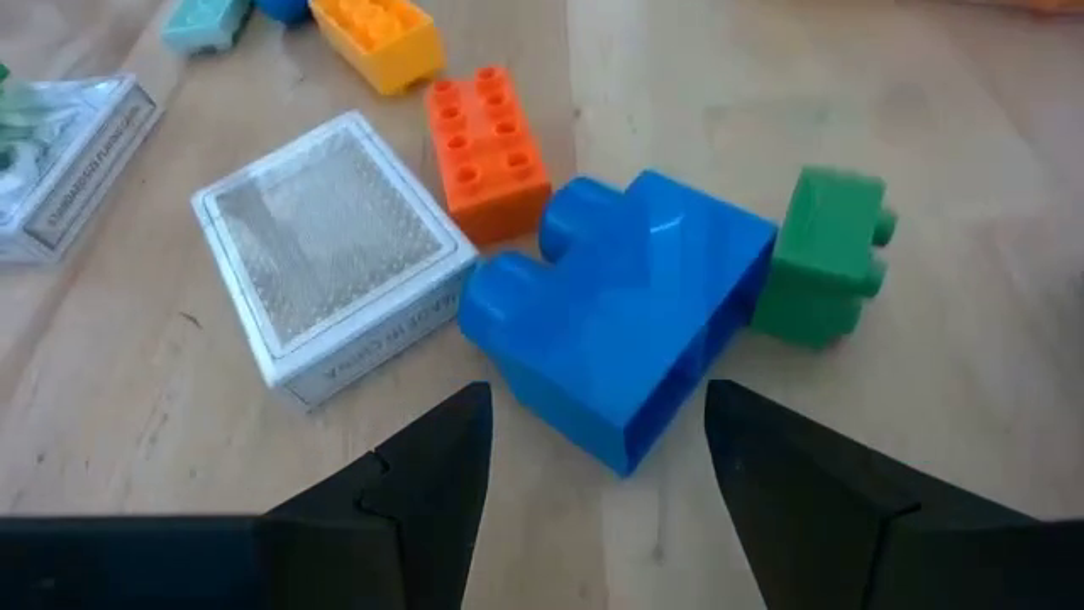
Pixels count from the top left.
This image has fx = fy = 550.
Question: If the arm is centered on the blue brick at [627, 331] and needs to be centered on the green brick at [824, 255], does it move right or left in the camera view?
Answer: Right.

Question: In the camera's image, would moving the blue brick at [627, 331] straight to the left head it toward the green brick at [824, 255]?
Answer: No.

